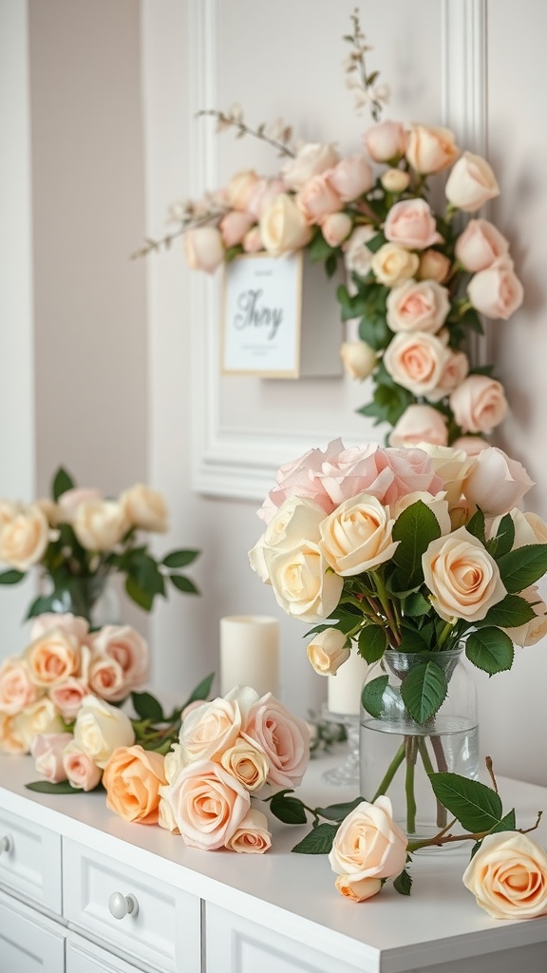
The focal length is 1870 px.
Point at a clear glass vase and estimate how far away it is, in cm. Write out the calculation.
Pixel: (418, 742)
Edges: (407, 836), (431, 653)
Span in pixels = √((431 - 407)² + (836 - 653)²) = 185 px
Real span ≈ 15.9 cm
Distance = focal length · real span / span in pixels = 1870 · 15.9 / 185 = 160.7 cm
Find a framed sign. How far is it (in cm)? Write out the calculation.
Pixel: (263, 315)
Edges: (260, 374), (266, 254)
Span in pixels = √((266 - 260)² + (374 - 254)²) = 120 px
Real span ≈ 13.8 cm
Distance = focal length · real span / span in pixels = 1870 · 13.8 / 120 = 215.1 cm
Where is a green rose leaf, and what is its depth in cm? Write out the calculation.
Pixel: (468, 801)
Edges: (429, 774), (499, 822)
Span in pixels = √((499 - 429)² + (822 - 774)²) = 85 px
Real span ≈ 6.9 cm
Distance = focal length · real span / span in pixels = 1870 · 6.9 / 85 = 151.8 cm
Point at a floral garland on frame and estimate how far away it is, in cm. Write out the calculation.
Pixel: (380, 256)
Edges: (239, 108), (504, 415)
Span in pixels = √((504 - 239)² + (415 - 108)²) = 406 px
Real span ≈ 41.7 cm
Distance = focal length · real span / span in pixels = 1870 · 41.7 / 406 = 192.1 cm
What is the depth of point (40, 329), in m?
2.411
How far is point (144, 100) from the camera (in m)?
2.472
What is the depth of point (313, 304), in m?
2.083
